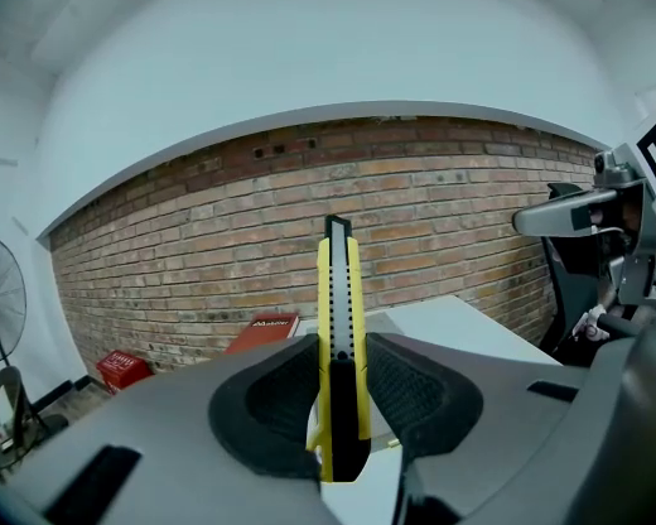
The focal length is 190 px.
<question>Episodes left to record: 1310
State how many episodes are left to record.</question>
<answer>1310 episodes</answer>
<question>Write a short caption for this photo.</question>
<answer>Gripper holding a utility knife by a brick wall</answer>
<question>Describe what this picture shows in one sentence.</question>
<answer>A robot gripper with dark pads holds a yellow and black utility knife upright above a white table, with a brick wall behind it and other robotic equipment on the right.</answer>
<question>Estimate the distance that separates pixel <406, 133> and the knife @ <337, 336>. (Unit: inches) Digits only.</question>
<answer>28.4</answer>
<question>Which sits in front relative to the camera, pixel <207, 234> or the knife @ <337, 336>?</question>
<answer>knife @ <337, 336></answer>
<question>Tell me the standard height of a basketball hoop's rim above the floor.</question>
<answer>10 feet (about 3.05 m)</answer>
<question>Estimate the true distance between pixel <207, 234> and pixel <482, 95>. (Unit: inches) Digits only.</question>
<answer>43.6</answer>
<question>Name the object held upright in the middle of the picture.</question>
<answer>A yellow and black utility knife</answer>
